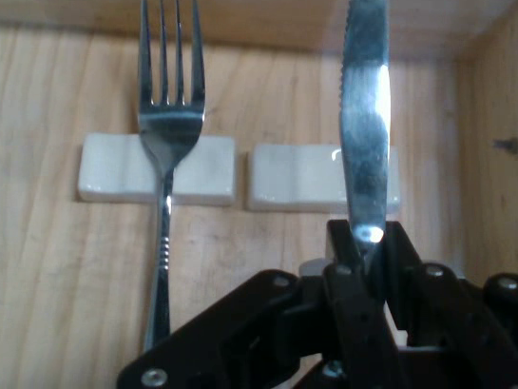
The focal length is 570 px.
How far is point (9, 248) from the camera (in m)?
0.275
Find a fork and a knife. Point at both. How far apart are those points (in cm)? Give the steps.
Fork: pixel (169, 112), depth ~ 27.8 cm
Knife: pixel (367, 112), depth ~ 17.2 cm
Difference across the image ~ 7.7 cm
Depth difference = 27.8 - 17.2 = 10.6 cm
Straight-line distance = sqrt(difference across the image**2 + depth difference**2) = sqrt(7.7**2 + 10.6**2) = 13.1 cm
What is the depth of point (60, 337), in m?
0.262
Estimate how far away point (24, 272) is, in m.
0.271
